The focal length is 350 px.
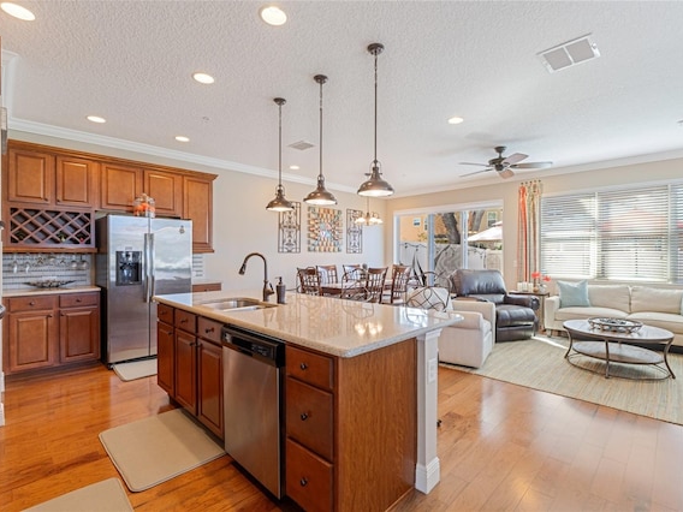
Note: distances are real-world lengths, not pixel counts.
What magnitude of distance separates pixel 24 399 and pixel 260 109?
345 centimetres

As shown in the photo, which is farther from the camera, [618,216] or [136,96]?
[618,216]

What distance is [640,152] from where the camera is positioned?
488 centimetres

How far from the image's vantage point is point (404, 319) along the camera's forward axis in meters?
2.06

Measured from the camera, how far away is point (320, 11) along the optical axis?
2.16m

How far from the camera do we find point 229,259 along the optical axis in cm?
582

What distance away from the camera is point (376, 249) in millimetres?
8435

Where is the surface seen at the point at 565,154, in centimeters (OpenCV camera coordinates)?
(332, -150, 503)

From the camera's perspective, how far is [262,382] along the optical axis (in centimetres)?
189

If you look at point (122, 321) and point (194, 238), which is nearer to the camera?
point (122, 321)

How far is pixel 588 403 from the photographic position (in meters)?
2.98

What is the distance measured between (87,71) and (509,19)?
3.21 m

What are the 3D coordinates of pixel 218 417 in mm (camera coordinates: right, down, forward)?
(-802, 1062, 2348)

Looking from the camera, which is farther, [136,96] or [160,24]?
[136,96]

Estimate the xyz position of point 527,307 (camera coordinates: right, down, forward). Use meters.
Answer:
(2.94, 0.81, 5.39)

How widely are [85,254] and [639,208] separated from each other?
25.7ft

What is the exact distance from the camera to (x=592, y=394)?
3142 millimetres

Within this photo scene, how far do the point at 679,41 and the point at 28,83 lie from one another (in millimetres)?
5126

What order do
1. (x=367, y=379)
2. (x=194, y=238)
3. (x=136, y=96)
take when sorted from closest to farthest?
(x=367, y=379) → (x=136, y=96) → (x=194, y=238)

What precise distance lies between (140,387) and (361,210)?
5.57 metres

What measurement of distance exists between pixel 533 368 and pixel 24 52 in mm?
5403

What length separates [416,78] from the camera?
292 centimetres

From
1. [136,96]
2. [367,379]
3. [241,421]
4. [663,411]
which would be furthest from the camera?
[136,96]
